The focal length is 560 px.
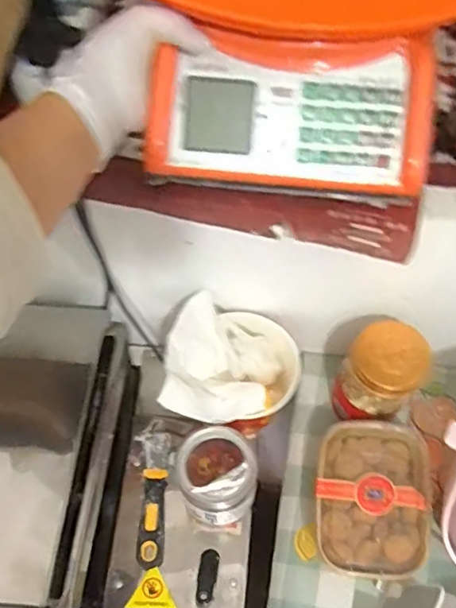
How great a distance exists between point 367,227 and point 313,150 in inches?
3.12

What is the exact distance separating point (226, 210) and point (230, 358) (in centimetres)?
18.5

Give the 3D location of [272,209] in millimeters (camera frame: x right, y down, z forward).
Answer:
(39, -74, 526)

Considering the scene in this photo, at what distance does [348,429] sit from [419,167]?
271 mm

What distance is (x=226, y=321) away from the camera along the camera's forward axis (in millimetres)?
633

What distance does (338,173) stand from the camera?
0.517m

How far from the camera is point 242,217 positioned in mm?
531

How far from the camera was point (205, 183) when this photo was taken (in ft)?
1.704

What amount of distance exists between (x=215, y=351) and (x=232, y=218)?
171mm

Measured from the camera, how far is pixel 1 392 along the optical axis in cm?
74.2

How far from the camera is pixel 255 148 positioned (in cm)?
51.6

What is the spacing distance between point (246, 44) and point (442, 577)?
0.553 meters

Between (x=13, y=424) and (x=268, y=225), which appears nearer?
(x=268, y=225)

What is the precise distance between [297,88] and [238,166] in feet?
0.251

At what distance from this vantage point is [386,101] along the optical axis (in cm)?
51.2

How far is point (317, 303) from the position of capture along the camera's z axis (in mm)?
682

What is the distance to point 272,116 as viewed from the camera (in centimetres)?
51.6

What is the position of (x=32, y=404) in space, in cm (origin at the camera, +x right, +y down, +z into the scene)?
(-27.3, 14.7, 76.6)

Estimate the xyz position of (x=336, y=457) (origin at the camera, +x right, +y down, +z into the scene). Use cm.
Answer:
(12.3, 17.7, 60.3)
